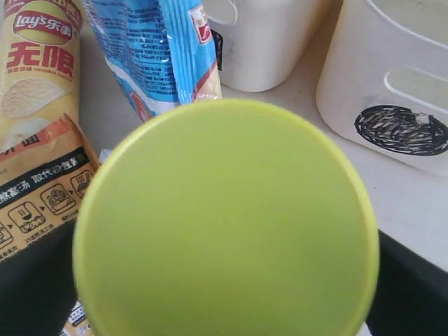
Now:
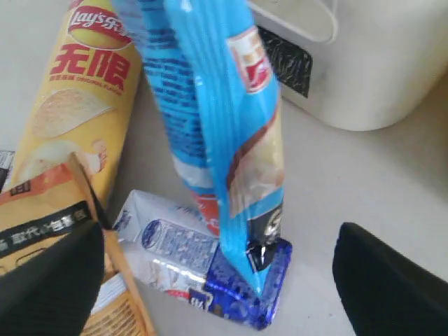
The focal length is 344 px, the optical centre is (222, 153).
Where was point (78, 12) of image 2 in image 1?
[20, 16]
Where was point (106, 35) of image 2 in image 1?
[51, 34]
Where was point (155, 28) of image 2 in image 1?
[139, 9]
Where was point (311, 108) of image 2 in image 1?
[224, 79]
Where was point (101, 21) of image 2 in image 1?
[43, 22]
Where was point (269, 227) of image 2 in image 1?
hidden
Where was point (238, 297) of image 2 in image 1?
hidden
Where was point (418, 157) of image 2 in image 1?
[297, 104]
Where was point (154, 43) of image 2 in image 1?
[136, 18]
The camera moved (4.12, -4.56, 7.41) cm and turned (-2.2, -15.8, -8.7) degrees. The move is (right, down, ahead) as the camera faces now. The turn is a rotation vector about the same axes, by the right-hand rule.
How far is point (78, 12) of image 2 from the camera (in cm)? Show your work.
Match in image 1: (20, 16)
Lens distortion: small
Without the rotation = (20, 16) rotated by (2.2, 15.8, 8.7) degrees = (151, -4)
Disparity in x = 151 - 78 = 73 px
Pixels from centre = 151 - 222 = -71 px
Depth = (focal length * move right - pixels from centre * move ahead) / disparity = (344 * 4.12 - (-71) * 7.41) / 73 = (1417.28 - (-526.11)) / 73 = 1943.39 / 73 = 26.6 cm
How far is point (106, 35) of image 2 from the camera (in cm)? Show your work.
Match in image 1: (51, 34)
Lens distortion: small
Without the rotation = (51, 34) rotated by (2.2, 15.8, 8.7) degrees = (174, 14)
Disparity in x = 174 - 106 = 68 px
Pixels from centre = 174 - 222 = -48 px
Depth = (focal length * move right - pixels from centre * move ahead) / disparity = (344 * 4.12 - (-48) * 7.41) / 68 = (1417.28 - (-355.68)) / 68 = 1772.96 / 68 = 26.1 cm
